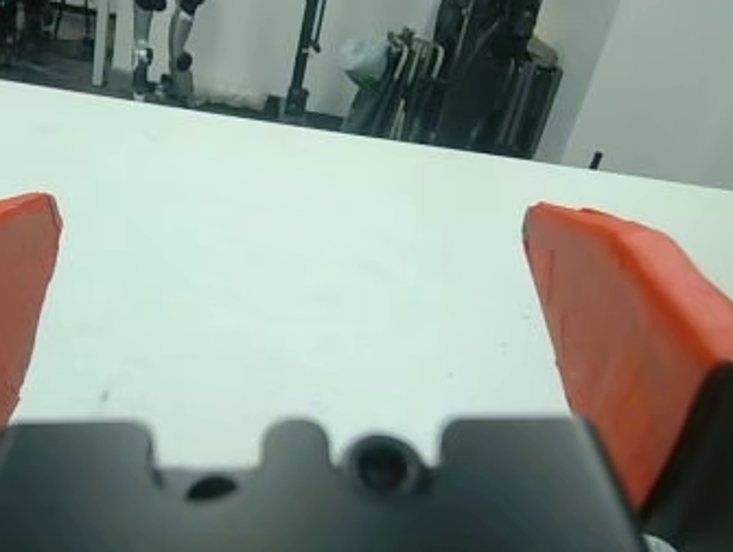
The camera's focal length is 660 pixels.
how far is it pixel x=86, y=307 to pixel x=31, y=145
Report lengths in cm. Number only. 21.8
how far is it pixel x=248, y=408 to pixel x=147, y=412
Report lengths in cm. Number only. 4.1
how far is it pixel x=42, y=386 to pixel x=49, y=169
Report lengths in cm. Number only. 23.0
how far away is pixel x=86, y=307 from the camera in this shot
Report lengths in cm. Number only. 29.4
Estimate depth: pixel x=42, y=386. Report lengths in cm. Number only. 24.2
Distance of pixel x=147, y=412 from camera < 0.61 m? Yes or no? yes
